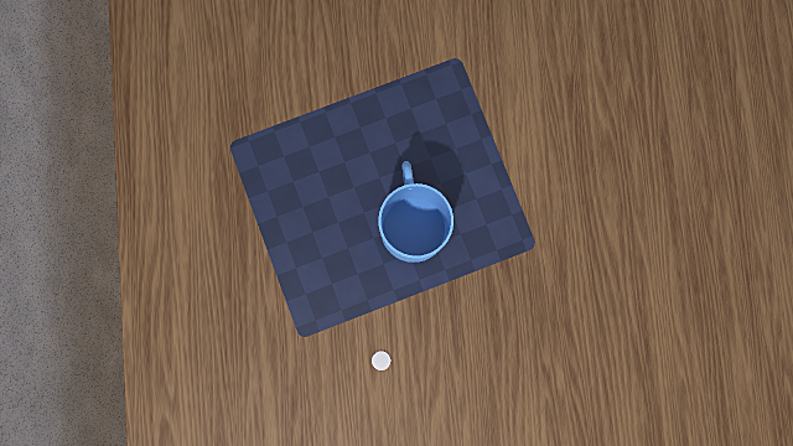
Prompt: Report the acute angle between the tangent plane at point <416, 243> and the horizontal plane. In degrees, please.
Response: 0

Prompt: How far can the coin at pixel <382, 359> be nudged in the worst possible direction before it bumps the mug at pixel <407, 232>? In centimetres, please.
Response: 12.3

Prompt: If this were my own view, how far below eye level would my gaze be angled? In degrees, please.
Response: 84

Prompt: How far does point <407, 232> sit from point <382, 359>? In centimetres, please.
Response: 17.2

